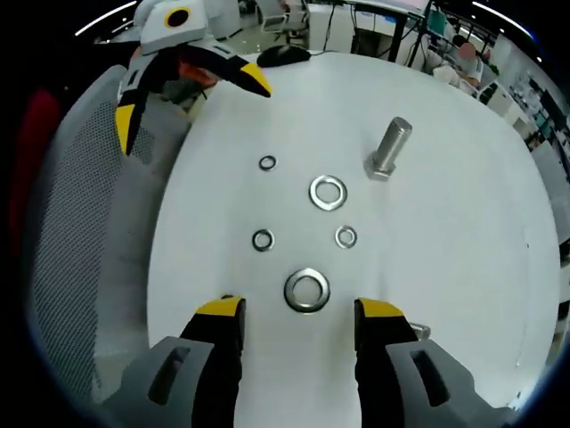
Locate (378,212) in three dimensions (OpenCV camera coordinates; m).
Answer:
(0.079, -0.005, 0.162)

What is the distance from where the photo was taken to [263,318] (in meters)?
0.133

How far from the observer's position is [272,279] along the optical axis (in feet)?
0.474

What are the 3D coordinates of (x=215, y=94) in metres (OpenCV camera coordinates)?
(-0.130, -0.209, 0.249)

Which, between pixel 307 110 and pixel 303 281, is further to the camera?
pixel 307 110

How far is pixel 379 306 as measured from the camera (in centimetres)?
9.0

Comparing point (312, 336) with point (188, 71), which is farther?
point (188, 71)

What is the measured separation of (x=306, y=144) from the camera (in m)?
0.194

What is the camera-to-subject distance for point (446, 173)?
0.178 m

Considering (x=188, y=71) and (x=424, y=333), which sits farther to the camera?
(x=188, y=71)

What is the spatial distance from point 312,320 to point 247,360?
0.065 m

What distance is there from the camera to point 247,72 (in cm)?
15.3

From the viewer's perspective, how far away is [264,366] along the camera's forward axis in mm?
117

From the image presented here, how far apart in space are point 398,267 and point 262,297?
0.118 m

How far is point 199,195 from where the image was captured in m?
0.175

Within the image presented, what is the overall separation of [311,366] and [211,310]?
0.310 feet

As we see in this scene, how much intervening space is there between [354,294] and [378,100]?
275mm

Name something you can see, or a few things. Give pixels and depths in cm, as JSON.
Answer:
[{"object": "large grey upright hex-head bolt", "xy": [389, 148], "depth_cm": 13.9}]
